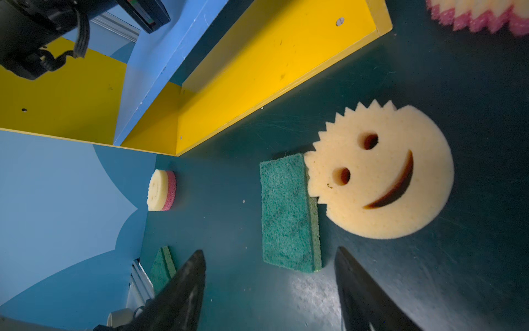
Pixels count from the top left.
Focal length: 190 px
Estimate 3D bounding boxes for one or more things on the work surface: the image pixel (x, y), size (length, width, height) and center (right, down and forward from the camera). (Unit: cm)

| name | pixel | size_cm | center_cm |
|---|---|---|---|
| yellow smiley face sponge | [387, 171] | [9.6, 9.4, 4.0] | [9.4, 0.3, 15.9] |

